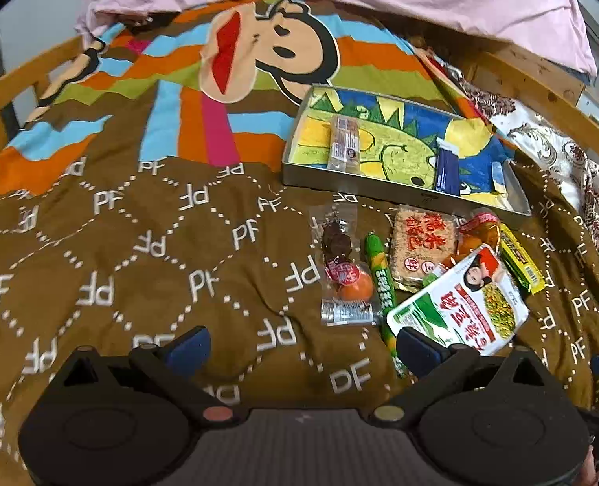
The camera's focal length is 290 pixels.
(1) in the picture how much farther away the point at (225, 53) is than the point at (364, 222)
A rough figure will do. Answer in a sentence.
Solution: Measured from the camera, the point at (225, 53) sits behind the point at (364, 222) by 13 cm.
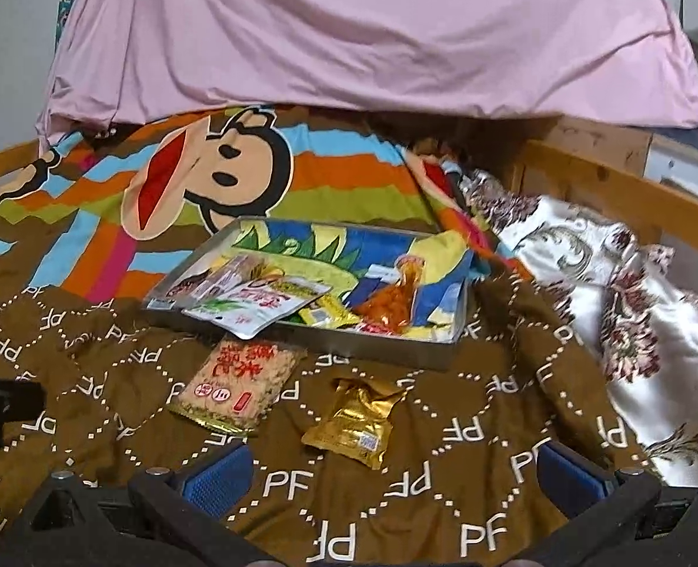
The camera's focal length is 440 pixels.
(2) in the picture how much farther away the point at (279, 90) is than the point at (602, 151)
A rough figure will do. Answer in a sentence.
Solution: Measured from the camera, the point at (279, 90) sits behind the point at (602, 151) by 24 cm.
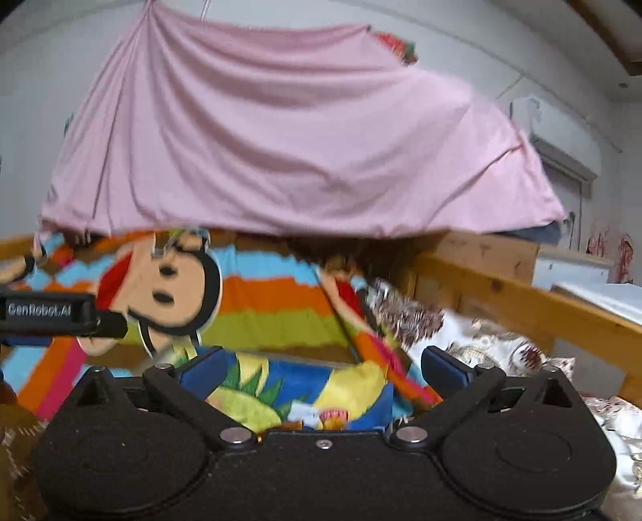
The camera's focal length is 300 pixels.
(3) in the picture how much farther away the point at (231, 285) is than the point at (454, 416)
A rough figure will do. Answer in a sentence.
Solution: Measured from the camera, the point at (231, 285) sits behind the point at (454, 416) by 52 cm.
